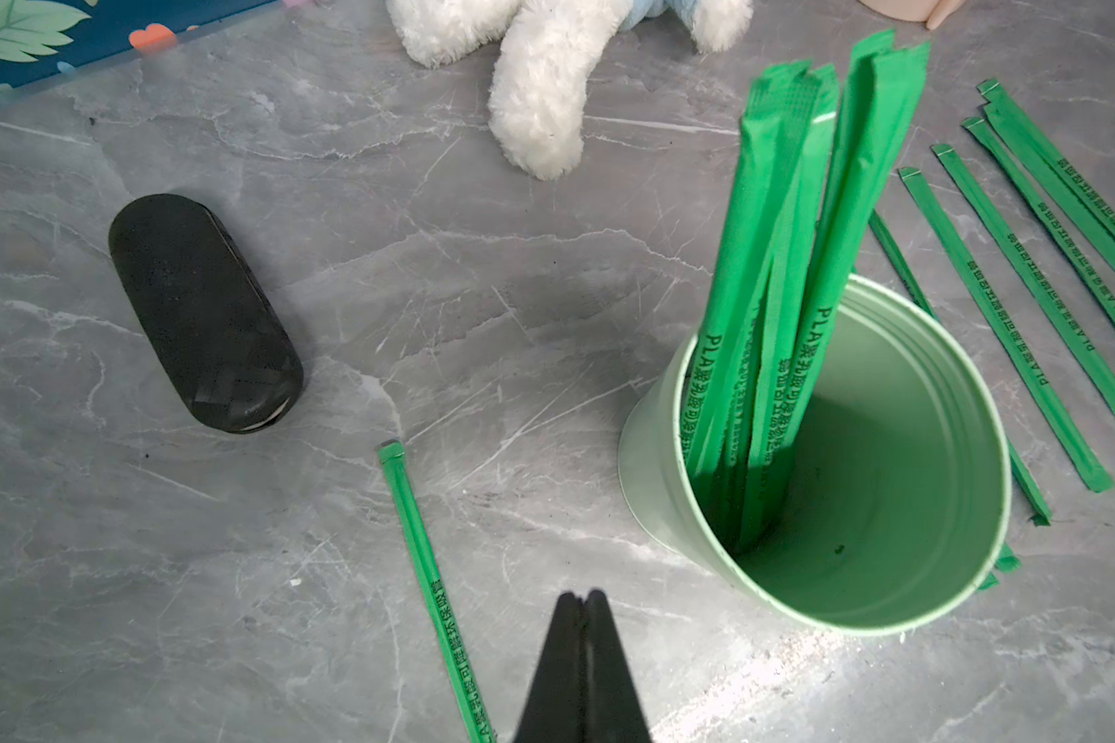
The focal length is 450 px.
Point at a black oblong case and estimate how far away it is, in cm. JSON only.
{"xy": [217, 336], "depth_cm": 26.1}
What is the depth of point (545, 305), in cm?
30.8
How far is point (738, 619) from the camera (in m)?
0.262
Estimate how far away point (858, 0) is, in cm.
38.2
